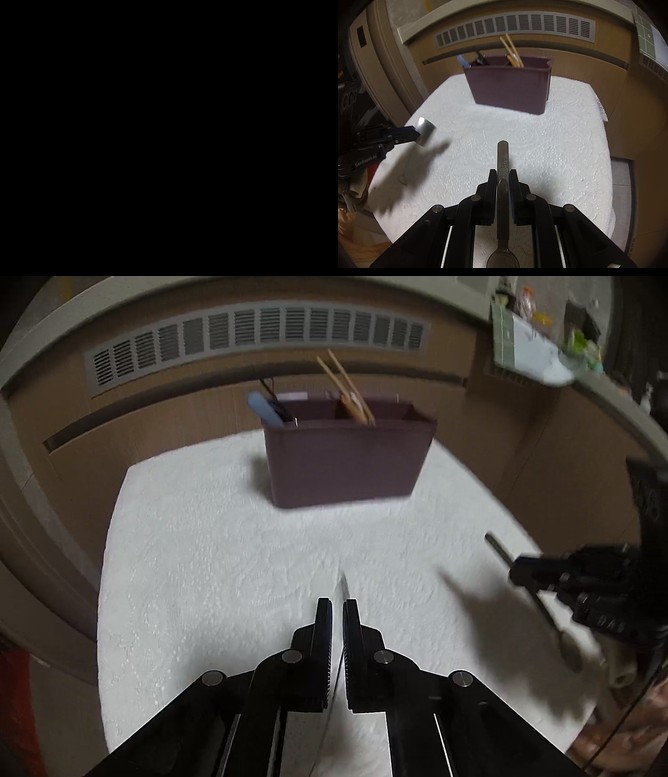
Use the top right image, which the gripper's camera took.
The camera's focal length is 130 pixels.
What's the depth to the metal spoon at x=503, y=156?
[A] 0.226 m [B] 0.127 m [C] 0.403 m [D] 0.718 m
[B]
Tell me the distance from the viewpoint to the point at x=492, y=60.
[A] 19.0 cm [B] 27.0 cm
[B]
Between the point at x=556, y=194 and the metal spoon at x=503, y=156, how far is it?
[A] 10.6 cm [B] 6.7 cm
[A]
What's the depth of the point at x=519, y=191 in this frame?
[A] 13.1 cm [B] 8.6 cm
[B]
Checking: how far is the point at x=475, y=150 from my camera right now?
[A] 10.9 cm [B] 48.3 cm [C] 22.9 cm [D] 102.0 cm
[C]
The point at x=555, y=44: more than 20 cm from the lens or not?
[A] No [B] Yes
[B]
